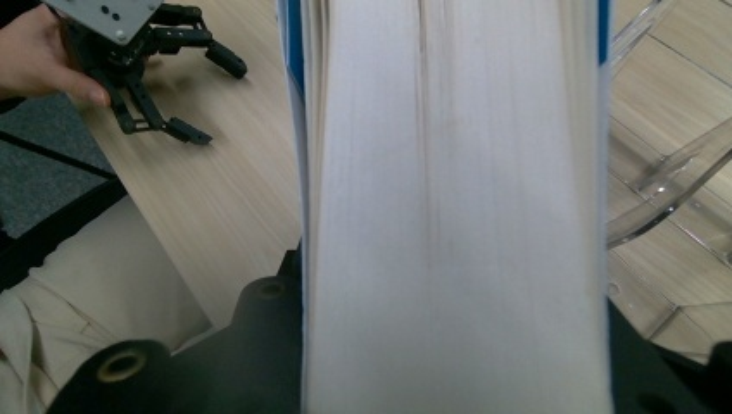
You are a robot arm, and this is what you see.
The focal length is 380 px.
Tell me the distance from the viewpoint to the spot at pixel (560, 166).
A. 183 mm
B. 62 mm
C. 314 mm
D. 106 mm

B

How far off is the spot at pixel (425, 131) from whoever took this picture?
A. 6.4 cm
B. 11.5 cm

A

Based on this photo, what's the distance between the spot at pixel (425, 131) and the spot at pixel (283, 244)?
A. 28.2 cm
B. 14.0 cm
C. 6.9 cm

A

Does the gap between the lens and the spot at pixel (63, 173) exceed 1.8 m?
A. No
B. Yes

A

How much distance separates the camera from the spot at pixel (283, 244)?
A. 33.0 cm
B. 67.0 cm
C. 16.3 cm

A

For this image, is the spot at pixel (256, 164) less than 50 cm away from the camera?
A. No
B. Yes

B

